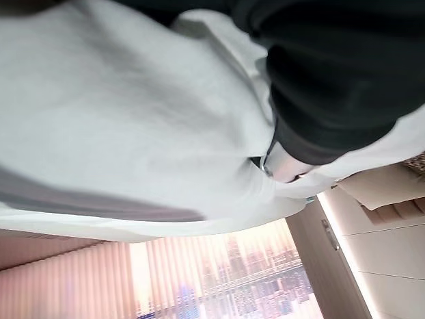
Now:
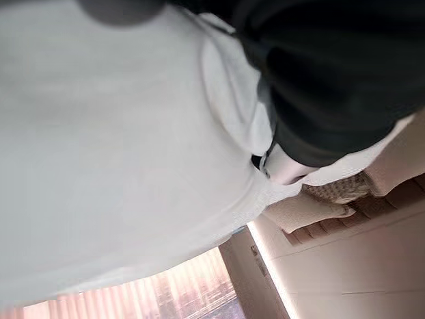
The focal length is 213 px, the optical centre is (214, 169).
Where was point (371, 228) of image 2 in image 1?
out of view
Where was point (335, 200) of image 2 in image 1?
out of view
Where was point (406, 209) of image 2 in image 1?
out of view
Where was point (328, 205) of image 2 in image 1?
out of view
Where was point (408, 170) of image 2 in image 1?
out of view
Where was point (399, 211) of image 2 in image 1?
out of view
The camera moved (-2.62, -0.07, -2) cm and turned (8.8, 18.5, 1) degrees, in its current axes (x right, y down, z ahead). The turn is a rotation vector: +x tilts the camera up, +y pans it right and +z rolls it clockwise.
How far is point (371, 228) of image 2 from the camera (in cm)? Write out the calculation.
Same point in image 1: out of view, so can't triangulate
Estimated depth ≈ 116.4 cm
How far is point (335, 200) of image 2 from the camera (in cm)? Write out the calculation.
Same point in image 1: out of view, so can't triangulate
Estimated depth ≈ 110.0 cm
